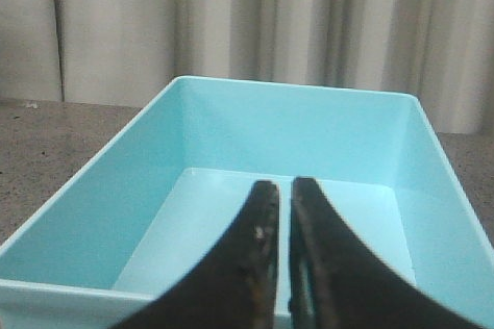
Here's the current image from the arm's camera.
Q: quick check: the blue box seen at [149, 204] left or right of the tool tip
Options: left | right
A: left
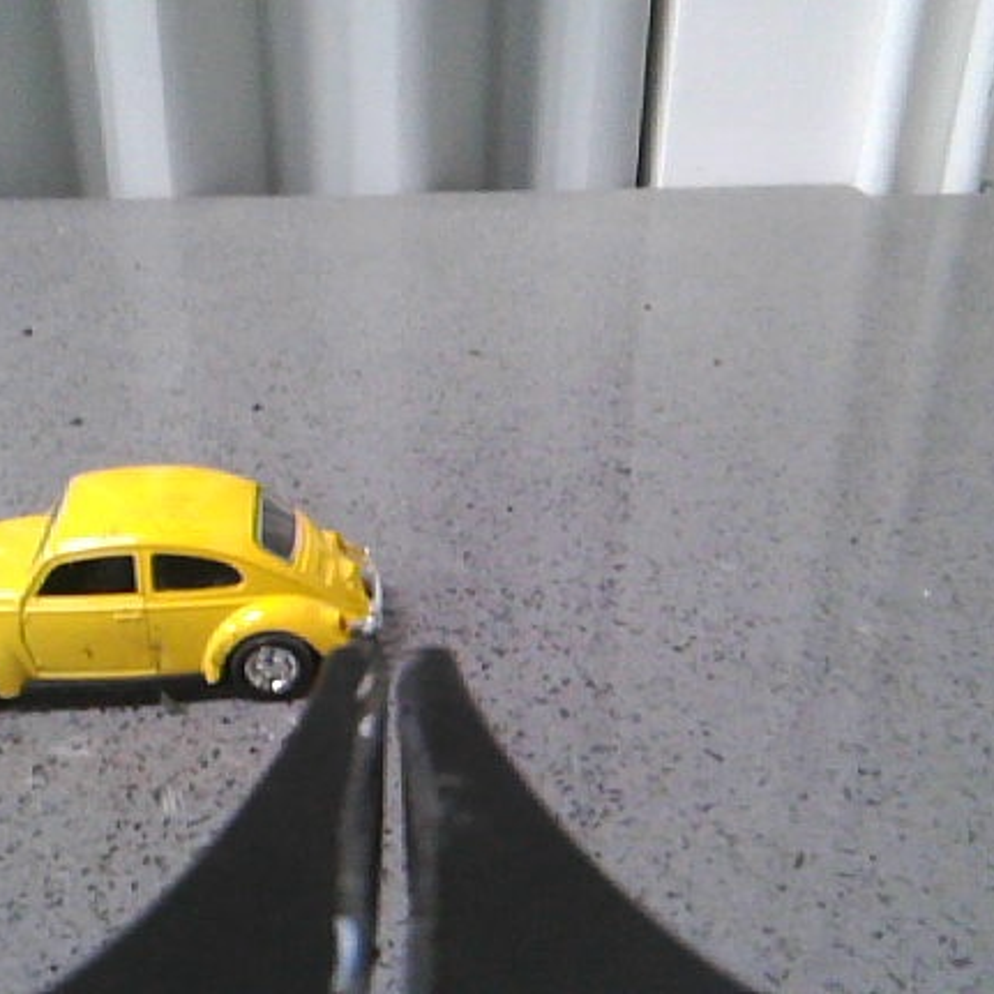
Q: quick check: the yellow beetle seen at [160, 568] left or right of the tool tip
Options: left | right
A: left
